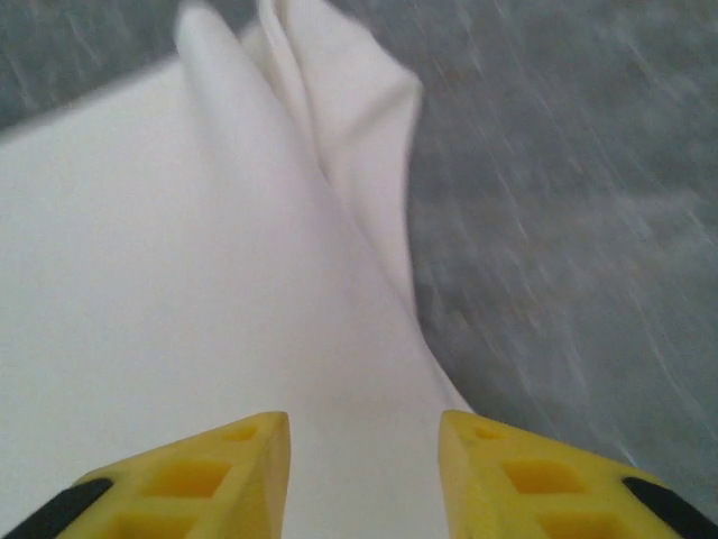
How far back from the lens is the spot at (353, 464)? Approx. 5.6 inches
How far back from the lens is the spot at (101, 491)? Approx. 2.4 inches
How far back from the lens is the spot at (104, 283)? Approx. 6.6 inches
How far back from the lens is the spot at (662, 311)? Approx. 5.2 inches
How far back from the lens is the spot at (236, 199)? Approx. 6.1 inches
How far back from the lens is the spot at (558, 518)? Approx. 2.3 inches
